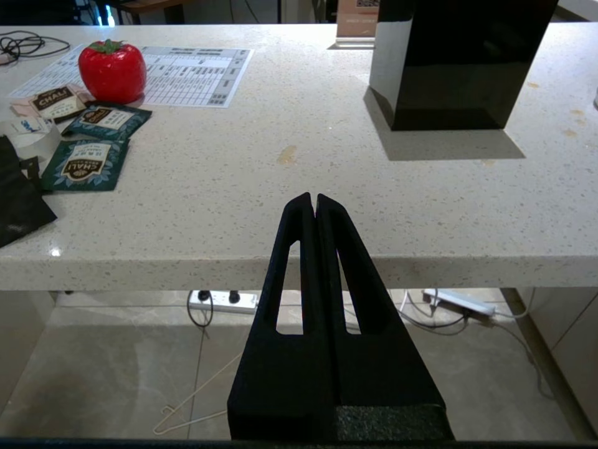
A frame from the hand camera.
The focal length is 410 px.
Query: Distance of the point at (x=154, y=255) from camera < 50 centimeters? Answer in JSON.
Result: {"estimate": true}
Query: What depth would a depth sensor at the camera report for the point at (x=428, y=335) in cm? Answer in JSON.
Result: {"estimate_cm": 126.4}
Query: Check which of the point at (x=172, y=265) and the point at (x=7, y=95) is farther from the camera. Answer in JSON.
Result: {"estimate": "point at (x=7, y=95)"}
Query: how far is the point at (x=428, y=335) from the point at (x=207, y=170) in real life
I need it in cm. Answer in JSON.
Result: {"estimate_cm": 106.5}
